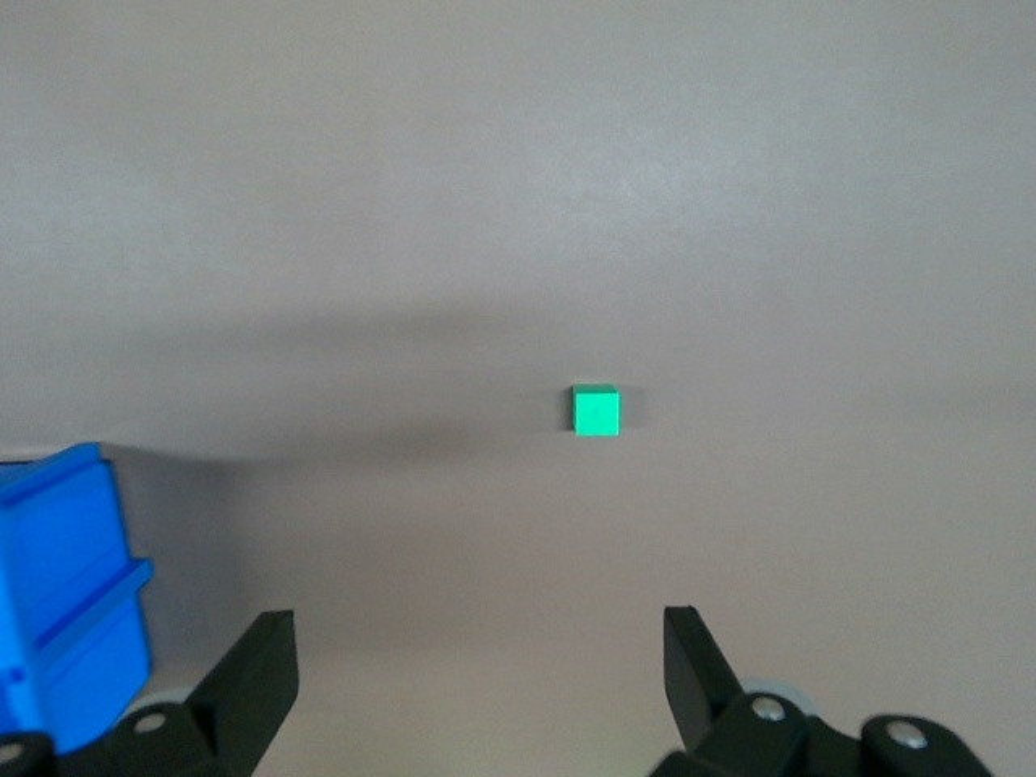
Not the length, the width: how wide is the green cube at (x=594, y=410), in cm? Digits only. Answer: 3.9
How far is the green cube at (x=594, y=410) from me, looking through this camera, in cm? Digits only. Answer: 51.3
